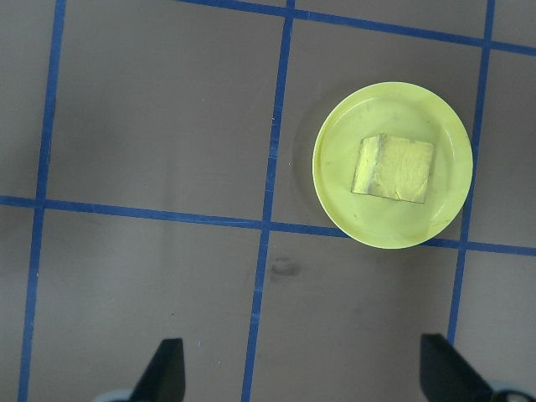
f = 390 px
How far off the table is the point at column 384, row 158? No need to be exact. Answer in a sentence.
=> Measured up from the table, the point at column 384, row 158 is at 6 cm.
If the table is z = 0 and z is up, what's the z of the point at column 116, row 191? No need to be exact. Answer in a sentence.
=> The point at column 116, row 191 is 0 cm above the table.
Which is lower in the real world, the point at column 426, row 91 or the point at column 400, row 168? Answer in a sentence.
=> Of the point at column 426, row 91 and the point at column 400, row 168, the point at column 426, row 91 is lower.
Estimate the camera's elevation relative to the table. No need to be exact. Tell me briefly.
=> The camera is 43 cm above the table.
